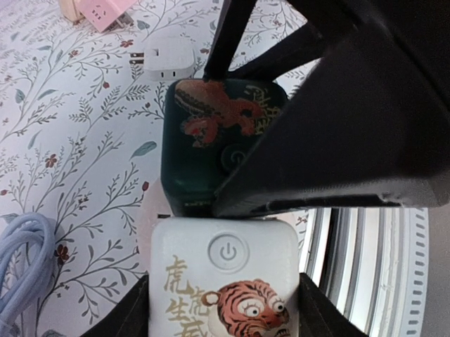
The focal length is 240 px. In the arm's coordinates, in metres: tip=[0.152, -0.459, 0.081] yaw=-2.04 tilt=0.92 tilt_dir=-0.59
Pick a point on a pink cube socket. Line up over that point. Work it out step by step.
Pink cube socket: at (102, 13)
Going straight down, the gripper lands at: (223, 288)
Offset right in the picture ≈ -0.154 m
Offset up in the picture ≈ 0.293 m
Picture right, in the arm's axes = (cos(yaw), sin(yaw)) = (cos(-2.04), sin(-2.04)) = (-0.452, -0.892)
Picture up, in the arm's axes = (-sin(yaw), cos(yaw)) = (0.892, -0.452)
Move = offset right × picture right + offset up × picture up = -0.154 × (-0.452, -0.892) + 0.293 × (0.892, -0.452) = (0.331, 0.005) m
Target = tip + move = (0.152, -0.459) + (0.331, 0.005) = (0.483, -0.454) m
Distance to move = √(0.331² + 0.005²) = 0.331 m
Already lined up (within 0.02 m)? 0.331 ≥ 0.02, so no
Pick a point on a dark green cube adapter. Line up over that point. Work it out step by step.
Dark green cube adapter: at (214, 119)
Going straight down, the gripper lands at: (223, 288)
Offset right in the picture ≈ -0.009 m
Offset up in the picture ≈ 0.062 m
Picture right, in the arm's axes = (cos(yaw), sin(yaw)) = (cos(-2.04), sin(-2.04)) = (-0.452, -0.892)
Picture up, in the arm's axes = (-sin(yaw), cos(yaw)) = (0.892, -0.452)
Move = offset right × picture right + offset up × picture up = -0.009 × (-0.452, -0.892) + 0.062 × (0.892, -0.452) = (0.059, -0.020) m
Target = tip + move = (0.152, -0.459) + (0.059, -0.020) = (0.211, -0.479) m
Distance to move = √(0.059² + (-0.020)²) = 0.062 m
Already lined up (within 0.02 m)? 0.062 ≥ 0.02, so no
